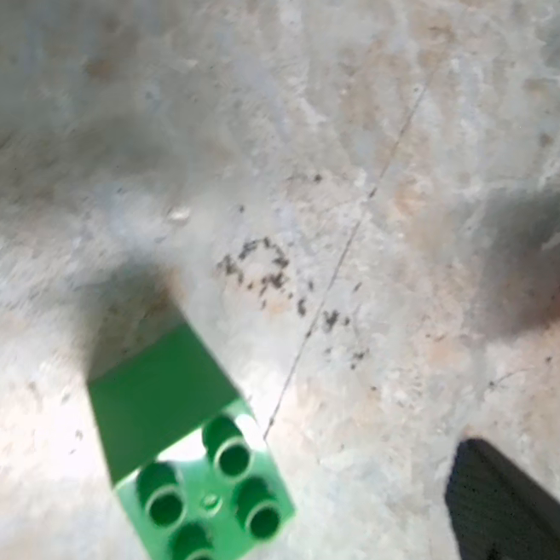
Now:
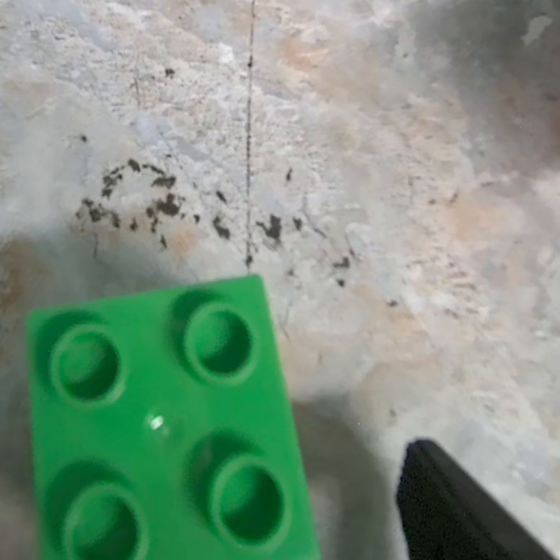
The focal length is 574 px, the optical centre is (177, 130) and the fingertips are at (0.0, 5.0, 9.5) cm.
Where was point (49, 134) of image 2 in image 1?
[220, 195]
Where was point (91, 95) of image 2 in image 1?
[258, 175]
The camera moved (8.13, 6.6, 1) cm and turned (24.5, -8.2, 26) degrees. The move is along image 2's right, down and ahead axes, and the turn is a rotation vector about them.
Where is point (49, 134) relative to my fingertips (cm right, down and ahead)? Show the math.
In image 1: (220, 195)
Lens distortion: small
Without the rotation = (220, 195) rotated by (-24.5, 8.2, -26) degrees = (406, 417)
Parallax in x = 406 - 49 = 357 px
Pixels from centre = 406 - 177 = 229 px
Depth = (focal length · move right - pixels from centre · move ahead) / parallax = (574 · 8.13 - 229 · 1) / 357 = (4666.62 - 229) / 357 = 4437.62 / 357 = 12.4 cm
Right of the camera = (x - centre x) · depth / focal length = (49 - 177) · 12.4 / 574 = -2.8 cm
Down from the camera = (y - centre y) · depth / focal length = (134 - 130) · 12.4 / 574 = 0.1 cm
From the fingertips = (right, down, depth) - fingertips = (-2.8, 0.1, 12.4) - (0.0, 5.0, 9.5) = (-2.8, -4.9, 2.9) cm
Between the fingers? no
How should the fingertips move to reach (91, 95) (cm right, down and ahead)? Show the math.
In image 1: (258, 175)
Lens distortion: small
Without the rotation = (258, 175) rotated by (-24.5, 8.2, -26) degrees = (432, 375)
Parallax in x = 432 - 91 = 341 px
Pixels from centre = 432 - 177 = 255 px
Depth = (focal length · move right - pixels from centre · move ahead) / parallax = (574 · 8.13 - 255 · 1) / 341 = (4666.62 - 255) / 341 = 4411.62 / 341 = 12.9 cm
Right of the camera = (x - centre x) · depth / focal length = (91 - 177) · 12.9 / 574 = -1.9 cm
Down from the camera = (y - centre y) · depth / focal length = (95 - 130) · 12.9 / 574 = -0.8 cm
From the fingertips = (right, down, depth) - fingertips = (-1.9, -0.8, 12.9) - (0.0, 5.0, 9.5) = (-1.9, -5.8, 3.4) cm
Between the fingers? no
